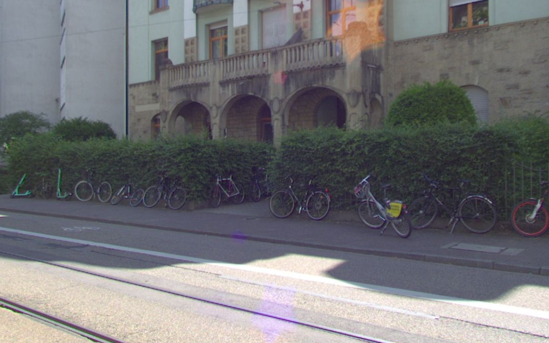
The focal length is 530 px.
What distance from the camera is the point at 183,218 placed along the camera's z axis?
14048mm

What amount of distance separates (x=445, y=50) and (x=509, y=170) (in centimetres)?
762

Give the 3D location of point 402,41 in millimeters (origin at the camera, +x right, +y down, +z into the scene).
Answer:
(4237, -4188, 17658)

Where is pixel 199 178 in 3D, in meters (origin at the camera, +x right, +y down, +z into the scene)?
(-2.19, 0.19, 15.48)

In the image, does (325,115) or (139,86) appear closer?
(325,115)

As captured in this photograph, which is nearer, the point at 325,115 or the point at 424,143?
the point at 424,143

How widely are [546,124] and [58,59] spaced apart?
113 feet

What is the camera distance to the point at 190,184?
50.3 ft

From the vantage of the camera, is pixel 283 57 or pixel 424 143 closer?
pixel 424 143

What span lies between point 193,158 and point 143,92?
12.3 meters

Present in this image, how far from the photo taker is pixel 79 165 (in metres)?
19.2

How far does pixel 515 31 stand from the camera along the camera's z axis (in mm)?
15518

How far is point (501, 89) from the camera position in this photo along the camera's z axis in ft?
51.8

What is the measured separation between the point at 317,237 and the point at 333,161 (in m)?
2.67

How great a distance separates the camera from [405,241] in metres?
9.80

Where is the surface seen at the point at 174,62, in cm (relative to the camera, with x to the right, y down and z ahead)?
(-479, -506, 2493)

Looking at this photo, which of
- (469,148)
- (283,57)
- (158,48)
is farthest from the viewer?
(158,48)

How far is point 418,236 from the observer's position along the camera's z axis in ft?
33.3

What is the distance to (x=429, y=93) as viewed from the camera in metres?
12.2

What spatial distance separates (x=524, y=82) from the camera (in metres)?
15.4

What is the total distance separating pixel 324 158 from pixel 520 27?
24.7ft

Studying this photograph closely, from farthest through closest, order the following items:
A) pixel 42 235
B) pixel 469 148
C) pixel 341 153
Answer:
1. pixel 341 153
2. pixel 42 235
3. pixel 469 148

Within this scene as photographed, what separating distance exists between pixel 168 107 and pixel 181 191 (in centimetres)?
740
